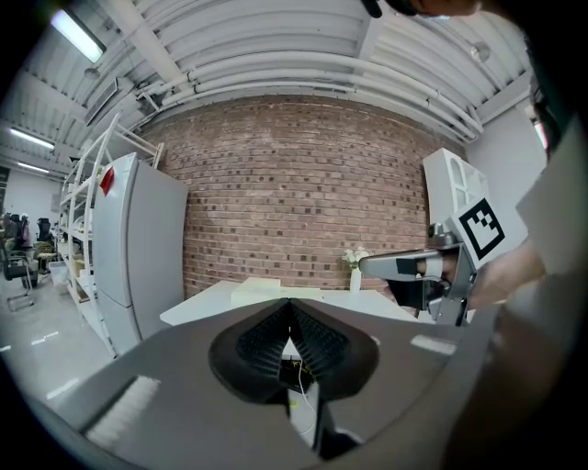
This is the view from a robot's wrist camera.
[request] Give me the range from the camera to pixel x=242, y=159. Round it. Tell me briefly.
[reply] That's 105 cm.
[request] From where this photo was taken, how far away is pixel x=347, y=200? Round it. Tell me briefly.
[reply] About 102 cm from the camera.
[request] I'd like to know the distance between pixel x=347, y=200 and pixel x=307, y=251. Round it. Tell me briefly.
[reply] I get 51 cm.
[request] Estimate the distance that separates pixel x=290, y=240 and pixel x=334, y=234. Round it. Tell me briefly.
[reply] Estimated: 34 cm.
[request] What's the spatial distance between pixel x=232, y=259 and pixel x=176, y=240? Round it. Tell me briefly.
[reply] Just about 48 cm.
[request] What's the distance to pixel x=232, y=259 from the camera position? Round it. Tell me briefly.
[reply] It's about 103 cm away.
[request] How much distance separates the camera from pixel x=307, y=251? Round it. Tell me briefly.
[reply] Estimated at 102 cm.
